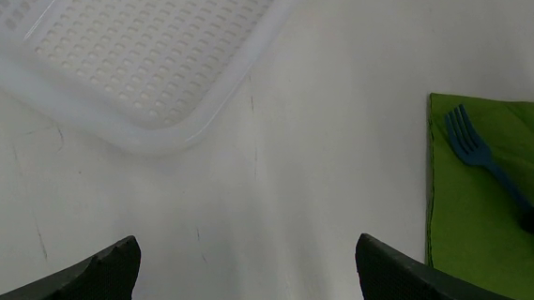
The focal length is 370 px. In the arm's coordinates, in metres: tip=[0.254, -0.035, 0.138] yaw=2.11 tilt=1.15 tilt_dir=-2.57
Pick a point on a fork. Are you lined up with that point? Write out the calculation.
Fork: at (468, 145)
Spot straight below the gripper: (256, 263)
Gap right in the image ≈ 0.164 m
Gap up in the image ≈ 0.087 m
Image right, in the arm's axes = (cos(yaw), sin(yaw)) = (cos(2.11), sin(2.11)) = (-0.513, 0.858)
Image up, in the arm's axes = (-sin(yaw), cos(yaw)) = (-0.858, -0.513)
Move = gap right · image right + gap up · image up = 0.164 · (-0.513, 0.858) + 0.087 · (-0.858, -0.513) = (-0.159, 0.096) m
New position = tip + move = (0.254, -0.035) + (-0.159, 0.096) = (0.095, 0.061) m
Length of the move = √((-0.159)² + 0.096²) = 0.186 m
Lined up (within 0.02 m)? 0.186 ≥ 0.02, so no
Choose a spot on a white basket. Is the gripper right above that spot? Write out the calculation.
White basket: at (132, 58)
Spot straight below the gripper: (256, 263)
Gap right in the image ≈ -0.105 m
Gap up in the image ≈ 0.176 m
Image right, in the arm's axes = (cos(yaw), sin(yaw)) = (cos(2.11), sin(2.11)) = (-0.513, 0.858)
Image up, in the arm's axes = (-sin(yaw), cos(yaw)) = (-0.858, -0.513)
Move = gap right · image right + gap up · image up = -0.105 · (-0.513, 0.858) + 0.176 · (-0.858, -0.513) = (-0.097, -0.180) m
New position = tip + move = (0.254, -0.035) + (-0.097, -0.180) = (0.157, -0.215) m
Length of the move = √((-0.097)² + (-0.180)²) = 0.204 m
Lined up (within 0.02 m)? 0.204 ≥ 0.02, so no
